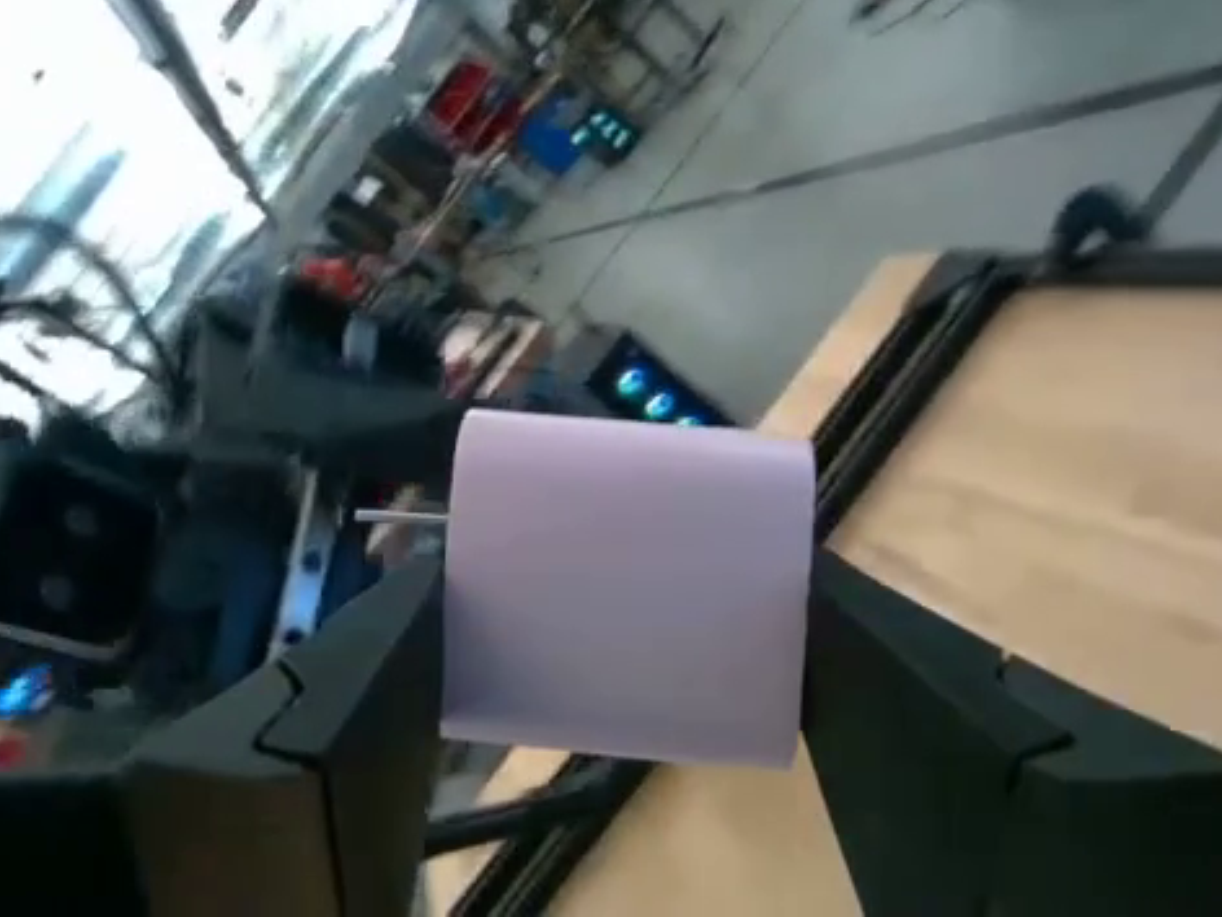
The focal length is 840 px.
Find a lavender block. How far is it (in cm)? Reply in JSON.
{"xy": [625, 594], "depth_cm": 10.1}
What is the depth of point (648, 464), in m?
0.103
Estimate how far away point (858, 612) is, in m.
0.085
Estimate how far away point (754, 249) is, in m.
3.512
